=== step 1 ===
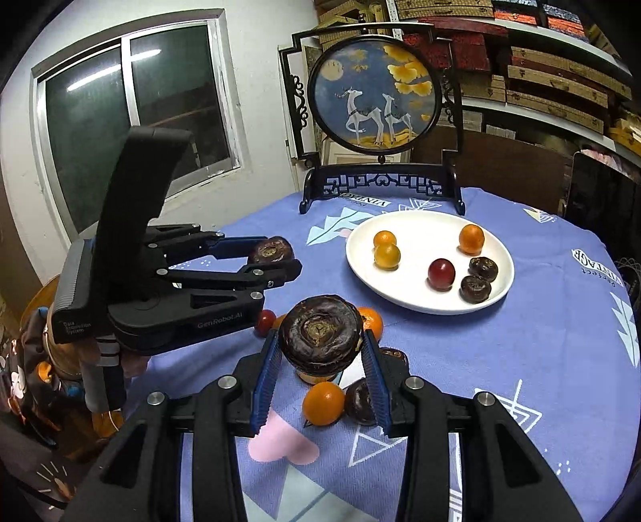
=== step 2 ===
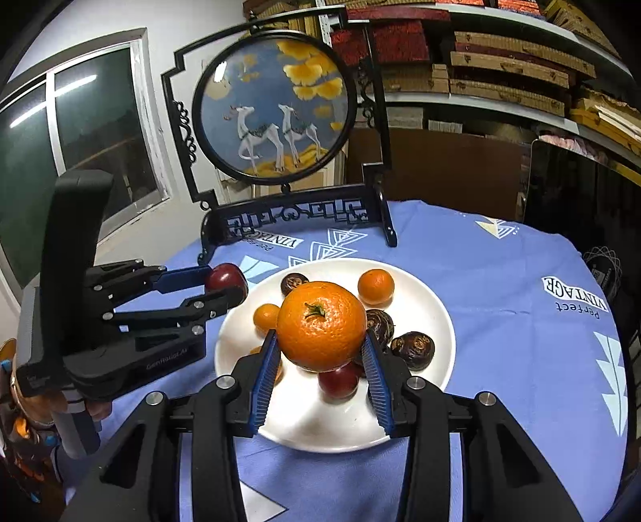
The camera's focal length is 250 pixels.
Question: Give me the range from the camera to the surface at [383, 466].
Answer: 15.6 centimetres

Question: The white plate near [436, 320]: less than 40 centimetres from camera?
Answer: yes

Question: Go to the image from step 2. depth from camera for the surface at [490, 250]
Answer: 36.7 centimetres

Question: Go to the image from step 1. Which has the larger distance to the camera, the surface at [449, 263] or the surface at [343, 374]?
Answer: the surface at [449, 263]

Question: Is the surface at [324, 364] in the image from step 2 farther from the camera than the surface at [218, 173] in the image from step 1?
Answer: no

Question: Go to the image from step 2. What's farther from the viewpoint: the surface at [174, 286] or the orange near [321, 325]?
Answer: the surface at [174, 286]

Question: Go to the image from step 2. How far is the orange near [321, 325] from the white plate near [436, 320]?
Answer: 19.6 centimetres

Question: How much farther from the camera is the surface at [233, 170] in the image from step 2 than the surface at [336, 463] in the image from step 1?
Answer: 26.2 centimetres

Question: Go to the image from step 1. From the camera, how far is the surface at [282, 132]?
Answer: 137.3 centimetres

